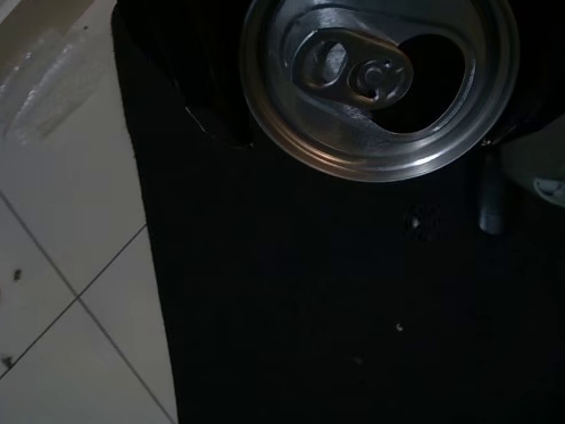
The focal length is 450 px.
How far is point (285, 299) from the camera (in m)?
0.629
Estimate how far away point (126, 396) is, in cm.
66.4
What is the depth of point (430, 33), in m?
0.079
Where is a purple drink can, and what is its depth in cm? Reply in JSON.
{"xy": [377, 50], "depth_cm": 8.0}
